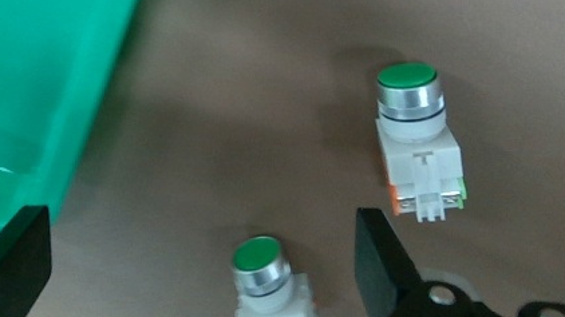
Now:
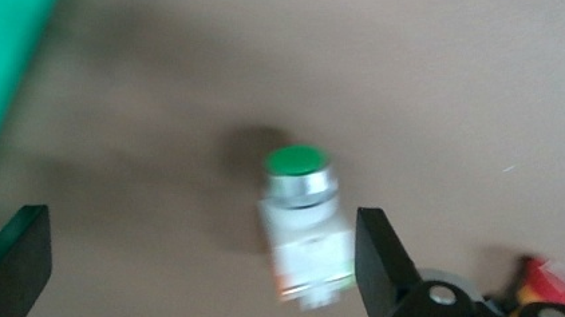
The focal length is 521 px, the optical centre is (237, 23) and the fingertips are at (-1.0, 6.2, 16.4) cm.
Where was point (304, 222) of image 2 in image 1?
[412, 135]
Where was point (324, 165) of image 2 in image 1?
[434, 80]
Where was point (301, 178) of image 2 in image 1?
[407, 91]
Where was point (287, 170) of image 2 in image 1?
[394, 83]
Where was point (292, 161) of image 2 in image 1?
[400, 76]
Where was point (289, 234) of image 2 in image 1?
[399, 146]
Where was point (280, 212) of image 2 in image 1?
[390, 123]
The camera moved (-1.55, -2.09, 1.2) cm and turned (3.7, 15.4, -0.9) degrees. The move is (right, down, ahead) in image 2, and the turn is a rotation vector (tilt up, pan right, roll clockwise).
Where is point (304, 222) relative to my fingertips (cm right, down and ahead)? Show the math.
Match in image 1: (412, 135)
Lens distortion: small
Corrected for the turn = (412, 135) rotated by (-3.7, -15.4, 0.9) degrees = (265, 166)
Parallax in y = 166 - 222 = -56 px
Pixels from centre = 166 - 23 = 143 px
Depth = (focal length * move down - pixels from centre * move ahead) / parallax = (521 * (-2.09) - 143 * 1.2) / (-56) = (-1088.89 - 171.6) / (-56) = -1260.49 / (-56) = 22.5 cm
Right of the camera = (x - centre x) * depth / focal length = (304 - 237) * 22.5 / 521 = 2.9 cm
Down from the camera = (y - centre y) * depth / focal length = (222 - 23) * 22.5 / 521 = 8.6 cm
From the fingertips = (right, down, depth) - fingertips = (2.9, 8.6, 22.5) - (-1.0, 6.2, 16.4) = (3.9, 2.4, 6.1) cm
Between the fingers? no
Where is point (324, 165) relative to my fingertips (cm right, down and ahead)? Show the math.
Match in image 1: (434, 80)
Lens distortion: small
Corrected for the turn = (434, 80) rotated by (-3.7, -15.4, 0.9) degrees = (285, 112)
Parallax in y = 112 - 165 = -53 px
Pixels from centre = 112 - 23 = 89 px
Depth = (focal length * move down - pixels from centre * move ahead) / parallax = (521 * (-2.09) - 89 * 1.2) / (-53) = (-1088.89 - 106.8) / (-53) = -1195.69 / (-53) = 22.6 cm
Right of the camera = (x - centre x) * depth / focal length = (324 - 237) * 22.6 / 521 = 3.8 cm
Down from the camera = (y - centre y) * depth / focal length = (165 - 23) * 22.6 / 521 = 6.2 cm
From the fingertips = (right, down, depth) - fingertips = (3.8, 6.2, 22.6) - (-1.0, 6.2, 16.4) = (4.8, 0.0, 6.2) cm
Between the fingers? no
